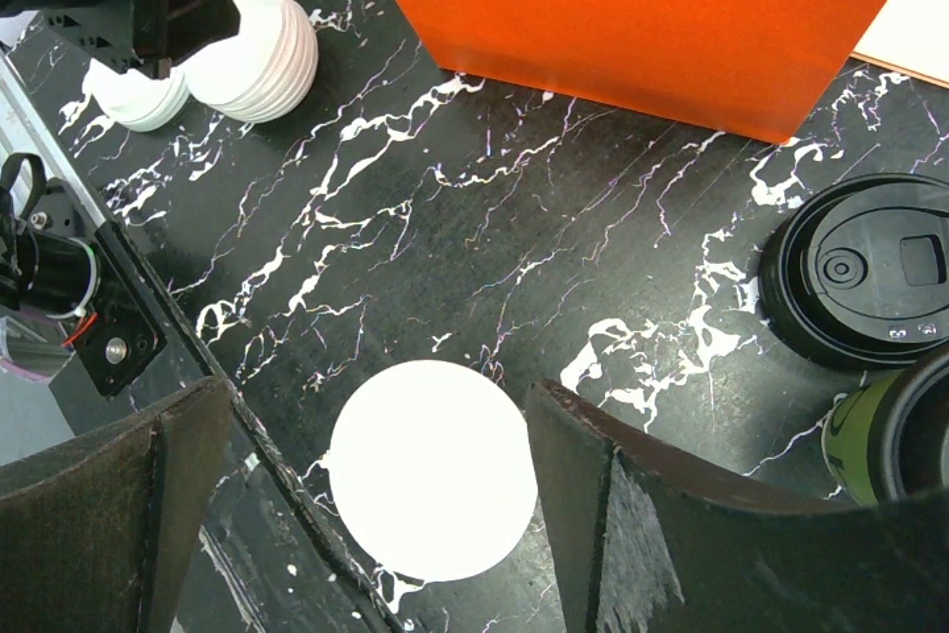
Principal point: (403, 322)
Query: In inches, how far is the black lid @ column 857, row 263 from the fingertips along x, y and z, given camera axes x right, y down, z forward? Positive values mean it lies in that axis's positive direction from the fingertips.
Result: 8.2, -1.7, 4.0
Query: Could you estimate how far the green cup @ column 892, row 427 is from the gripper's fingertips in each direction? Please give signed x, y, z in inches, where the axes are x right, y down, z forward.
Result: 6.5, 0.6, 1.3
